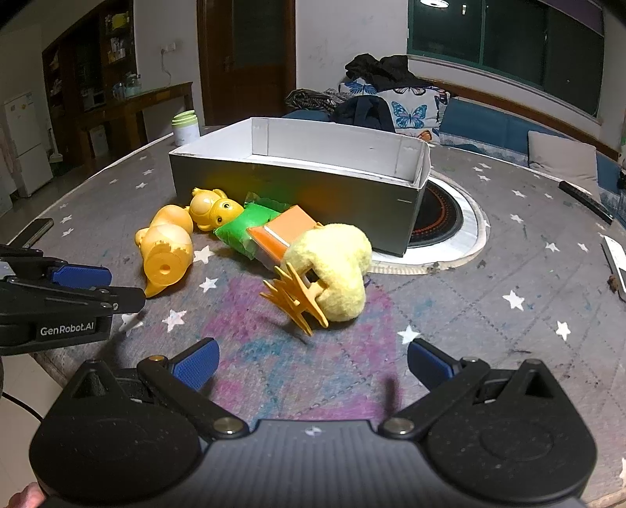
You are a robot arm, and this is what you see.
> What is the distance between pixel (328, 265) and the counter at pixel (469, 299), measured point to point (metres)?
0.133 m
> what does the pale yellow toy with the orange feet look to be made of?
Soft plush fabric
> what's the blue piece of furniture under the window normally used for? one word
Sitting
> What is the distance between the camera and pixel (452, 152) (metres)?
0.551 m
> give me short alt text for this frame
A robot gripper faces a few colorful toys and an open box on a star-patterned tabletop.
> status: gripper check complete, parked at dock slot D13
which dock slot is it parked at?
Slot D13
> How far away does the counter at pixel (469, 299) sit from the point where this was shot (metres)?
0.221 m
